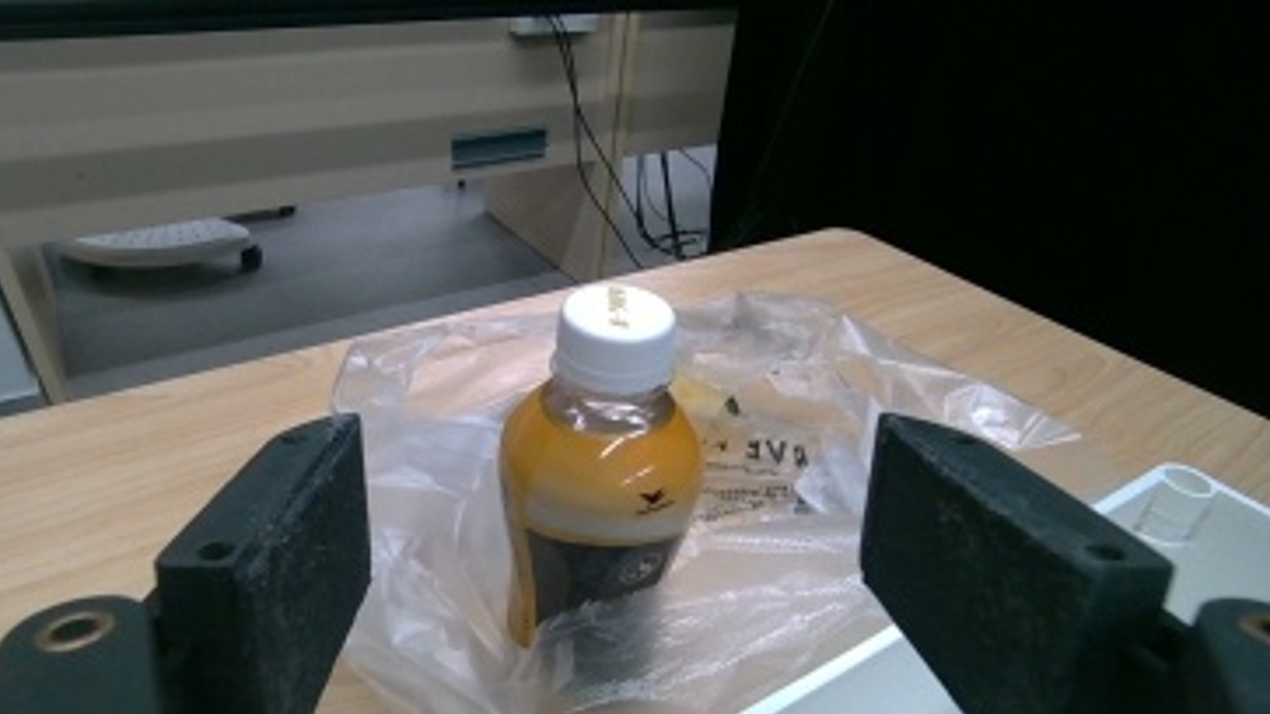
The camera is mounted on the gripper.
est. length of the bottle located at 600,442 (millimetres):
86
distance from camera to the bottle located at 600,442 (millimetres):
196
width across the bottle located at 600,442 (millimetres):
54
the bottle located at 600,442 → the white cap located at 614,334 length (millimetres):
29
the white cap located at 614,334 grip opening (millimetres):
29
